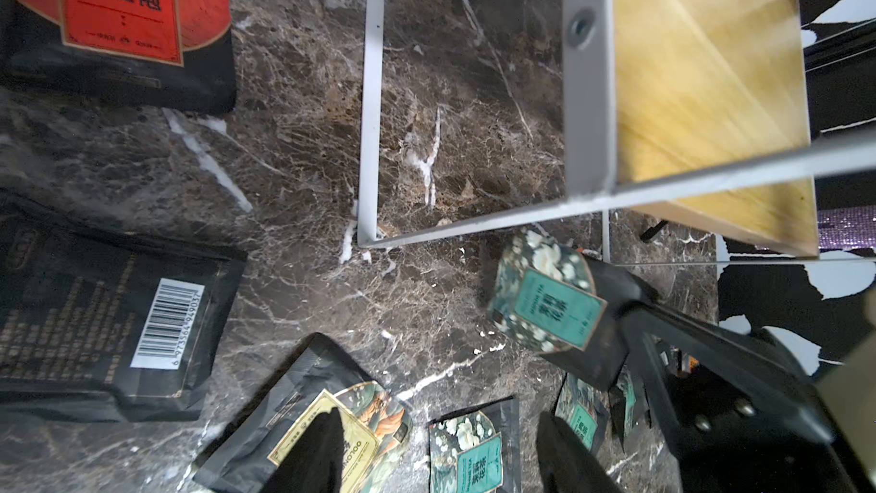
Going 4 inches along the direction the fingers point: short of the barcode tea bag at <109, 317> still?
no
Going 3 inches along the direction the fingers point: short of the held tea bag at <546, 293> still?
yes
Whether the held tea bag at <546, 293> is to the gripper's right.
yes
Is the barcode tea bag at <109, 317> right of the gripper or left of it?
left
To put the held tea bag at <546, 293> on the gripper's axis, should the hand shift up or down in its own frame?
down
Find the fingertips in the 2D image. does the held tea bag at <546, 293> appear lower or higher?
higher
